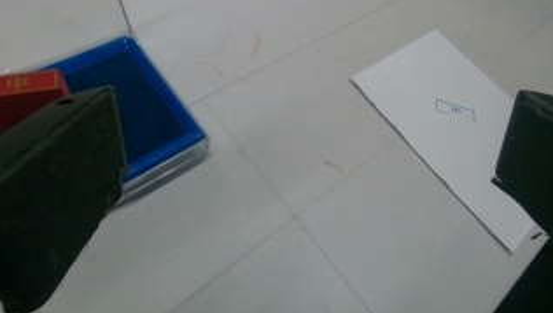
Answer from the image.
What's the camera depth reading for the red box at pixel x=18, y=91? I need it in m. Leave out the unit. 0.158
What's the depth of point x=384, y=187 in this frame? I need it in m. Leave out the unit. 0.232
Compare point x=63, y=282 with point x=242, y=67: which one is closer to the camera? point x=63, y=282
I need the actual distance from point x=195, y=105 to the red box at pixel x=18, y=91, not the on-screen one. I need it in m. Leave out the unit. 0.096
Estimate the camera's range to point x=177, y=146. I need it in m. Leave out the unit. 0.204
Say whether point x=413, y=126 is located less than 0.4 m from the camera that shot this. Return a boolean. True
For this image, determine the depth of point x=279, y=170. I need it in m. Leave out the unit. 0.226
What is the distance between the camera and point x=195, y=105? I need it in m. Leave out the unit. 0.235
